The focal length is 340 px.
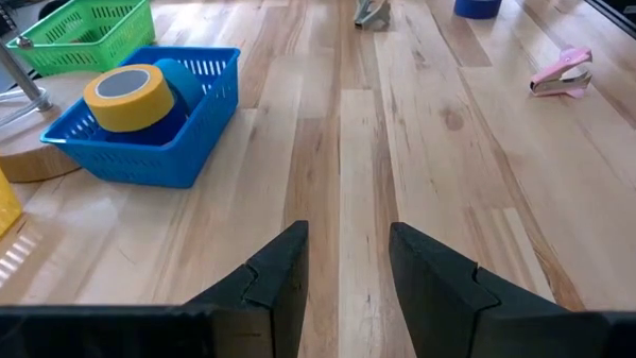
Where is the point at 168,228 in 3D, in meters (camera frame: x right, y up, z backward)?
(-0.118, -0.039, -0.271)

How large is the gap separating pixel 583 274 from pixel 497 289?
0.210m

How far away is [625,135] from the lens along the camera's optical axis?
0.309m

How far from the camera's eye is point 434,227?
25.2 centimetres

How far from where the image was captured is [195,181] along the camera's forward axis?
12.11 inches

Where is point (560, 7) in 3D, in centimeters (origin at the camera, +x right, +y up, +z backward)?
(36.9, 26.1, -51.9)

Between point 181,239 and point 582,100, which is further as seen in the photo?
point 582,100

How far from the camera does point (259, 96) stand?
40.3 centimetres

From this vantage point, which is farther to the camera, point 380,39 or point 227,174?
point 380,39

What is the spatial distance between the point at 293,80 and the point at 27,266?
0.312 m

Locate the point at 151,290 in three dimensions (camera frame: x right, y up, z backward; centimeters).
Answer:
(-11.4, -7.6, -23.3)

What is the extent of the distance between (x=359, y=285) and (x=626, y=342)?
0.647 ft

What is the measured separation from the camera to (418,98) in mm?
374

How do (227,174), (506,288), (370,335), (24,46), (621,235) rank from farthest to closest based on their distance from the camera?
1. (24,46)
2. (227,174)
3. (621,235)
4. (370,335)
5. (506,288)

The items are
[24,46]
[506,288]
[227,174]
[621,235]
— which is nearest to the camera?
[506,288]

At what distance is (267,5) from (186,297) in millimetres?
544

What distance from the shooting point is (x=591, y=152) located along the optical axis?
29.7 cm

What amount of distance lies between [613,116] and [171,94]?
41.6cm

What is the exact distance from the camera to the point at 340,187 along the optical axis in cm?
28.9

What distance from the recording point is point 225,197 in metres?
0.291

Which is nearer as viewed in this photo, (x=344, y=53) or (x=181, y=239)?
(x=181, y=239)

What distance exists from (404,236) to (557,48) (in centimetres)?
47.8

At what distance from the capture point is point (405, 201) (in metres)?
0.273
